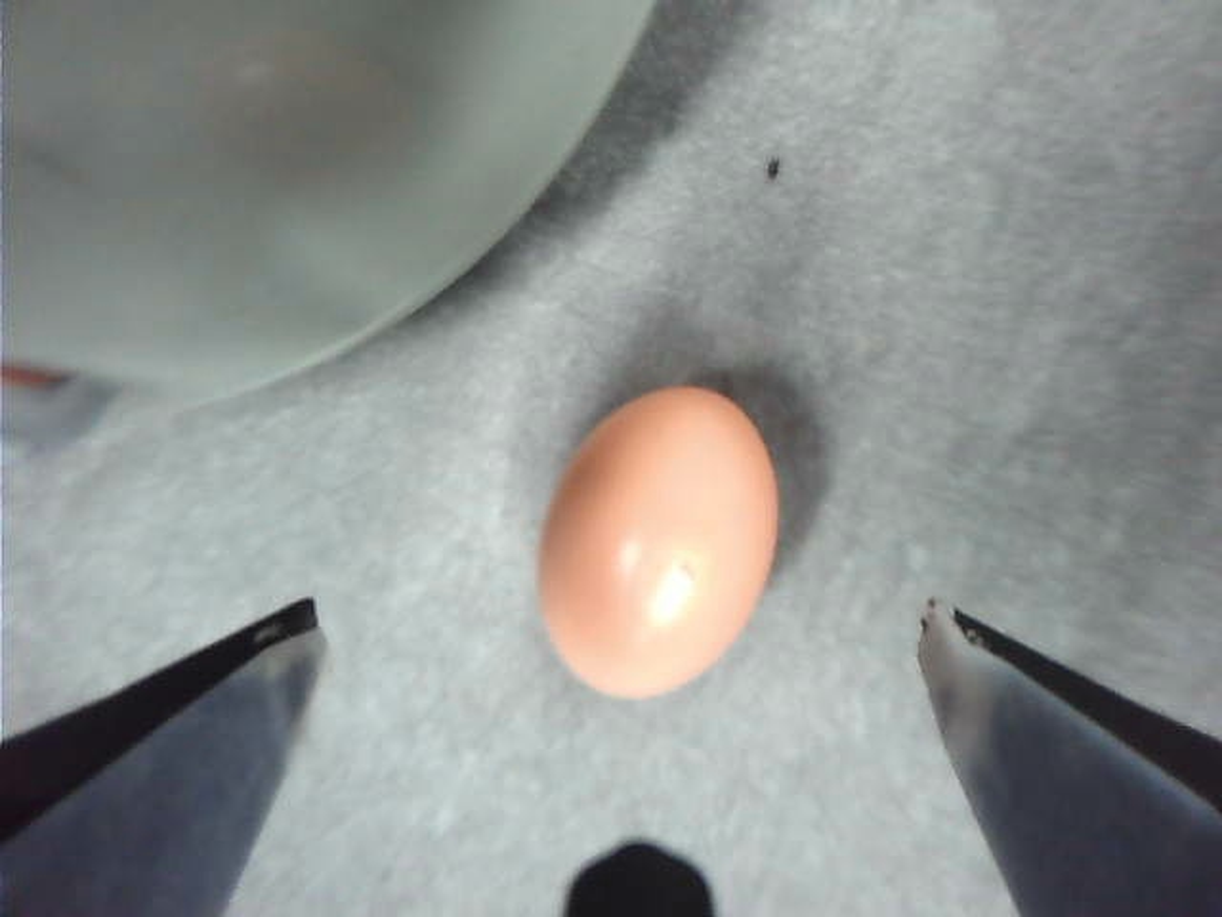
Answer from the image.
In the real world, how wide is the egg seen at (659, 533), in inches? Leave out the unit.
1.7
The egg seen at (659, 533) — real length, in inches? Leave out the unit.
2.3
